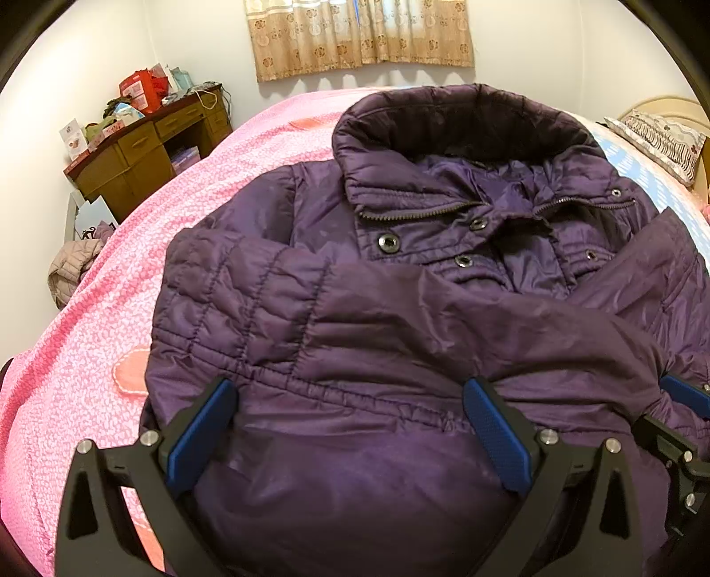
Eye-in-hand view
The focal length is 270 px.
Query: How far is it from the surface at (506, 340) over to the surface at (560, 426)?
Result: The distance is about 2.0 in.
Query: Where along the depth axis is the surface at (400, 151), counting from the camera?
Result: 7.8 in from the camera.
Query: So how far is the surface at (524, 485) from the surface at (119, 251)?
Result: Around 14.1 in, point to point.
